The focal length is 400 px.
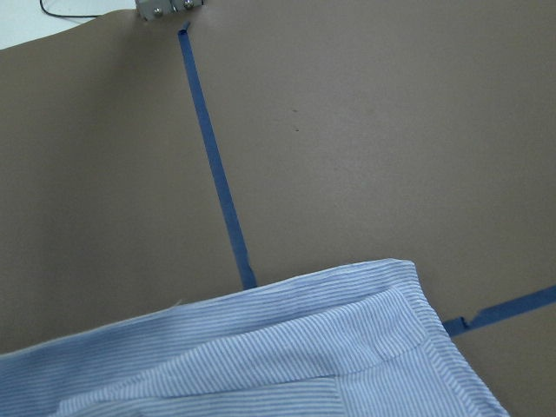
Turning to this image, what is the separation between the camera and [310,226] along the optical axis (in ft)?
0.985

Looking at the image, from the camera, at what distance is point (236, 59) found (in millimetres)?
386

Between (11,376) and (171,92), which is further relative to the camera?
(171,92)

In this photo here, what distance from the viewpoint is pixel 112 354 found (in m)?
0.266

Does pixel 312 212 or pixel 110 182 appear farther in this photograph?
pixel 110 182

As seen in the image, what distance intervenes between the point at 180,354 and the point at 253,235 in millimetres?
96

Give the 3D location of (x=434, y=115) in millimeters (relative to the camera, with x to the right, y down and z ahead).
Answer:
(130, -77, 336)

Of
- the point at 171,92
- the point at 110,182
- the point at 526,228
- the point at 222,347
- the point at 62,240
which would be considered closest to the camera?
the point at 222,347

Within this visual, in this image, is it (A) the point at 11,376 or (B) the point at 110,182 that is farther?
(B) the point at 110,182

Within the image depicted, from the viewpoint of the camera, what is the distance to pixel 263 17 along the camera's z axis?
1.343ft

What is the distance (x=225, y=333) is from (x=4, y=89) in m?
0.342

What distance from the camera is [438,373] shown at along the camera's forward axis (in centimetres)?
23.9

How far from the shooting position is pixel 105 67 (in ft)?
1.314

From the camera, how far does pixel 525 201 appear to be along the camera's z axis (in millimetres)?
293

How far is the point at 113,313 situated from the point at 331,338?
0.507 feet

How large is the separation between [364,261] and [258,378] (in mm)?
105

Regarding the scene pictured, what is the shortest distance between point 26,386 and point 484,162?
0.361m

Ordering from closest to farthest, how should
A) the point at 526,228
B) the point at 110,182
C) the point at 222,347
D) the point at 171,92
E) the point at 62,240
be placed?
the point at 222,347, the point at 526,228, the point at 62,240, the point at 110,182, the point at 171,92

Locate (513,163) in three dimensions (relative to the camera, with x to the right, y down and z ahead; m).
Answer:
(0.180, -0.033, 0.308)

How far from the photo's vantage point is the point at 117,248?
30.9cm

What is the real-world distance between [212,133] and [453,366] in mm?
252

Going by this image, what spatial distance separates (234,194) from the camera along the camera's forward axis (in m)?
0.320

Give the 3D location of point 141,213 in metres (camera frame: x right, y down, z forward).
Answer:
(-0.110, 0.005, 0.320)
